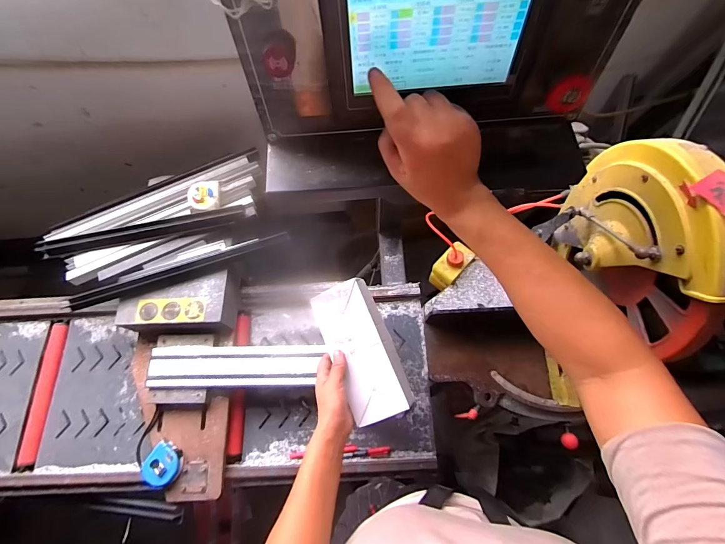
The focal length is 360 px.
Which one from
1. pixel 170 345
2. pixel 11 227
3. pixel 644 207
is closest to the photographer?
pixel 644 207

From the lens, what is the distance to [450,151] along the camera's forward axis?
0.326 metres

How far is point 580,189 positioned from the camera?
61.4cm

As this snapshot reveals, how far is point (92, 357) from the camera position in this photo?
825 millimetres

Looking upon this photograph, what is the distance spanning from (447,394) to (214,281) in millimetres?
742

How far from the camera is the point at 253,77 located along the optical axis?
1.155 feet

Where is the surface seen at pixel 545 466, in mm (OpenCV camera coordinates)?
(560, 597, 1099)

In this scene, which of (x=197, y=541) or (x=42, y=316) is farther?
(x=197, y=541)

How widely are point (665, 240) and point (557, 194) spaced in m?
0.305

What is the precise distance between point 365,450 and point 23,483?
720mm

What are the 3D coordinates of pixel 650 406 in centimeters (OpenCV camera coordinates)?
(22.9, 10.7, 28.5)

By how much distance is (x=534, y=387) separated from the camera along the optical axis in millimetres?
780

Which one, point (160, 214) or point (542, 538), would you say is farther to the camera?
point (160, 214)

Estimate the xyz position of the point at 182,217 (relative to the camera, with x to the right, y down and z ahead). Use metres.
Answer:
(-0.399, -0.120, 0.794)

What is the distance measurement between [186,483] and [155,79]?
3.440 feet

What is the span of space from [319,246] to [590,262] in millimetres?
764

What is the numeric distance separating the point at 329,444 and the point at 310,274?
68.4 cm

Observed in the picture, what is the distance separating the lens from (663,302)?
472 mm

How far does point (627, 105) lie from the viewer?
35.76 inches

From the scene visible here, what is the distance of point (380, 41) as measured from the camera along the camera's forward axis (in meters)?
0.321

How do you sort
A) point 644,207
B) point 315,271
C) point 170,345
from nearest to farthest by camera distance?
point 644,207
point 170,345
point 315,271

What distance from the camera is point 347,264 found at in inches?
46.57

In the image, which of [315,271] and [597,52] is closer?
[597,52]
